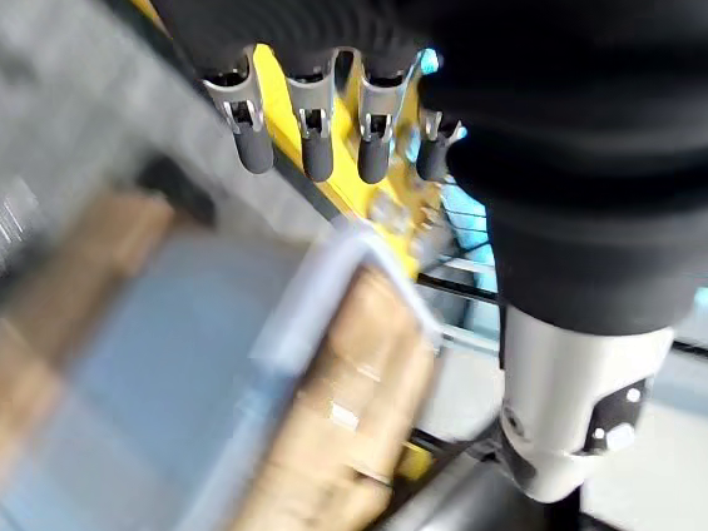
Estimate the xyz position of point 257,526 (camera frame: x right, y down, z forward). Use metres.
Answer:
(-0.071, 0.193, 0.280)

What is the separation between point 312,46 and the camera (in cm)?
7.8

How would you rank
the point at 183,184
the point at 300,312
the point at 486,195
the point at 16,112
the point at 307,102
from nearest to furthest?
the point at 486,195 < the point at 307,102 < the point at 300,312 < the point at 16,112 < the point at 183,184

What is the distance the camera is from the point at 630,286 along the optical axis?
0.200 feet

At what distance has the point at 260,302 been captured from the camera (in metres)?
0.346

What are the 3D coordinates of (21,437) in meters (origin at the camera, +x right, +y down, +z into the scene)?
(-0.333, 0.173, 0.383)

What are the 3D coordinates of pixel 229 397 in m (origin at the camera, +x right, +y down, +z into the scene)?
(-0.100, 0.107, 0.307)

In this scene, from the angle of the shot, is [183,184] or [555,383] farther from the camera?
[183,184]

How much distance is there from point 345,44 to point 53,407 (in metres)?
0.476

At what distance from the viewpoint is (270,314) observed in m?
0.333

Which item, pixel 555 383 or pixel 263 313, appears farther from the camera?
pixel 263 313

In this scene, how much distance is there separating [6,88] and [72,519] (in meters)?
0.489

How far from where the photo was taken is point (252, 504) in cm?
27.9

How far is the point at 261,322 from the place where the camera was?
333mm

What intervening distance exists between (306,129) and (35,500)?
429mm

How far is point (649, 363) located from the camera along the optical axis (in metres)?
0.073

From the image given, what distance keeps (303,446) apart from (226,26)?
0.299 m

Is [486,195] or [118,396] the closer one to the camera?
[486,195]

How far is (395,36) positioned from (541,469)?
4.42 inches

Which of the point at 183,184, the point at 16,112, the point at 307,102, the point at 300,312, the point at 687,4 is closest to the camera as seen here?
the point at 687,4

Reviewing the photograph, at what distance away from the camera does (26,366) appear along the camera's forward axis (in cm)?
41.2

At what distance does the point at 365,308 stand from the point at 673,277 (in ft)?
1.087

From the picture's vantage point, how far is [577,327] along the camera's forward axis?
7.1 centimetres
